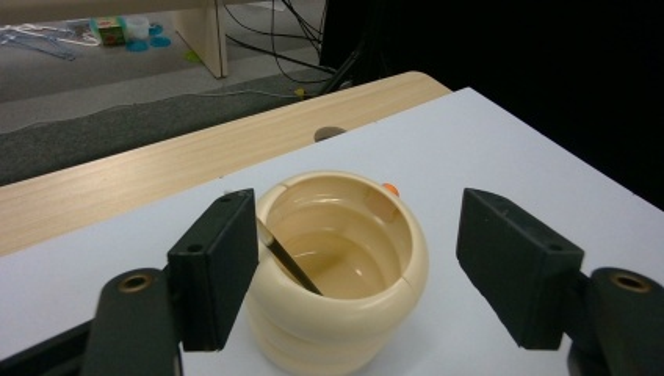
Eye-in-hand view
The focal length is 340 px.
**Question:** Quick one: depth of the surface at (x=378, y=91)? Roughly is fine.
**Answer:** Around 51 cm.

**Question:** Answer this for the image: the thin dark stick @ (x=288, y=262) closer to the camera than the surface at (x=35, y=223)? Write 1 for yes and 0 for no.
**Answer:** 1

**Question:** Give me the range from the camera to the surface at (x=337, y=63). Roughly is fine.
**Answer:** Maybe 149 cm.

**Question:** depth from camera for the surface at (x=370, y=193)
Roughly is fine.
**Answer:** That's 21 cm.

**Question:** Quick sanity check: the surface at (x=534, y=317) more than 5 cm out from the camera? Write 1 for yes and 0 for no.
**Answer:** 1

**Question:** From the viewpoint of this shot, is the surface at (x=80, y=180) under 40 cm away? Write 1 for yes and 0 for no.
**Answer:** 1

